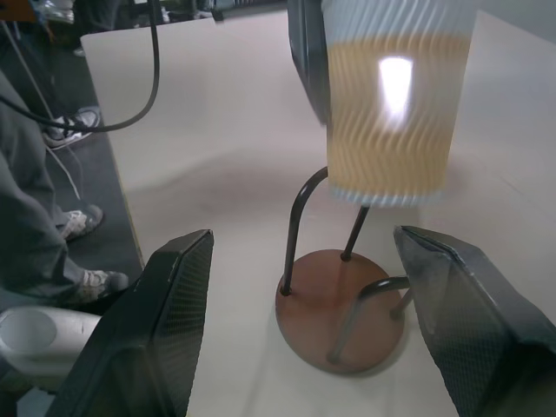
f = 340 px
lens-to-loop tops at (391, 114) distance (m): 0.13
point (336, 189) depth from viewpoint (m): 0.16
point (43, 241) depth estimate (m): 0.86
